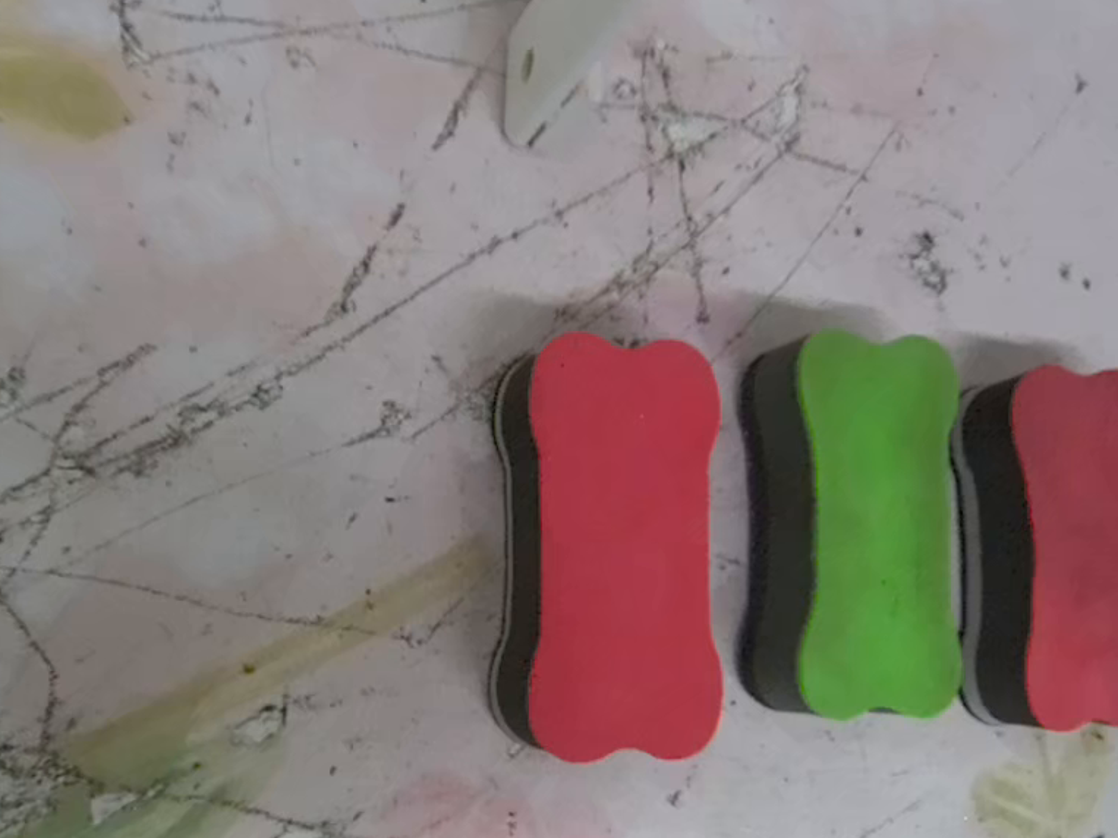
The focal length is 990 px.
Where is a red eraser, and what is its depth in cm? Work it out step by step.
Location: (611, 415)
Edges: (510, 547), (708, 547)
Span in pixels = 708 - 510 = 198 px
True span: about 3.6 cm
Depth = focal length * true span / span in pixels = 990 * 3.6 / 198 = 18.0 cm
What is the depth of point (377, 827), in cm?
18.3
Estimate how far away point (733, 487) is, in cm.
20.7
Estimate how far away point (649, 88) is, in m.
0.20
